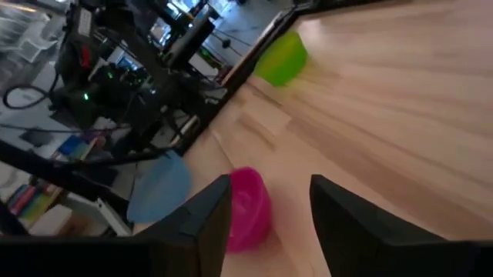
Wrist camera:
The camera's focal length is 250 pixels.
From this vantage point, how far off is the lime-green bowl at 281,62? 49.5 centimetres
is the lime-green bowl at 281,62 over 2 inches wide yes
